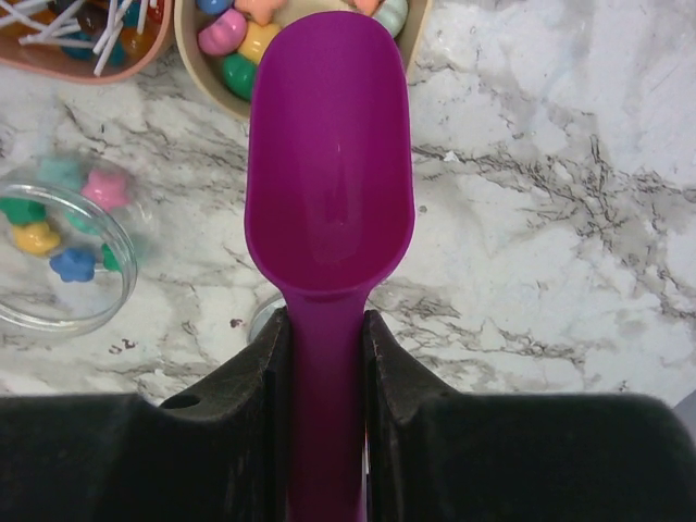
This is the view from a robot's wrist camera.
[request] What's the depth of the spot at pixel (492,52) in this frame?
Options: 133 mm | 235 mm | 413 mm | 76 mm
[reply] 235 mm
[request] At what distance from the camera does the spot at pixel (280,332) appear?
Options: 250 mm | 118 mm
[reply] 118 mm
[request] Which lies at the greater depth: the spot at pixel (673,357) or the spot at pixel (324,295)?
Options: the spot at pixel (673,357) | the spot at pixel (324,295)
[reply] the spot at pixel (673,357)
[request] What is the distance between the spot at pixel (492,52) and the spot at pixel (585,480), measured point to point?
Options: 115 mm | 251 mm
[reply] 251 mm
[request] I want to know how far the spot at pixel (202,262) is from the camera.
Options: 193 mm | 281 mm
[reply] 281 mm
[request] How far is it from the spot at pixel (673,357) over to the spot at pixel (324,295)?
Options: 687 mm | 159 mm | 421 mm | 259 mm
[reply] 421 mm
